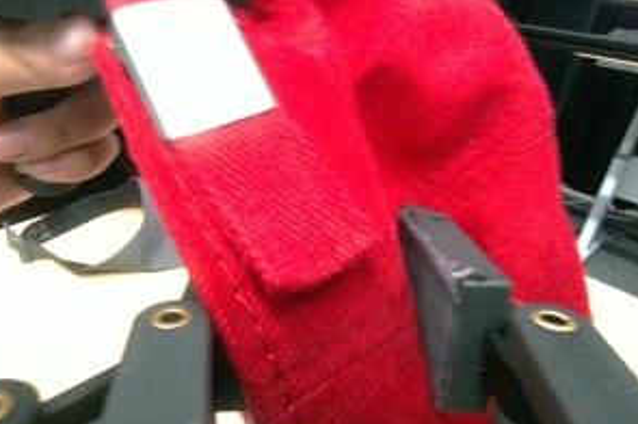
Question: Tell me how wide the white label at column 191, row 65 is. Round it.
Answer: Close to 3 centimetres.

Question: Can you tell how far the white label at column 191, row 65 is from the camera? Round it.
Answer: Roughly 10 centimetres from the viewpoint.

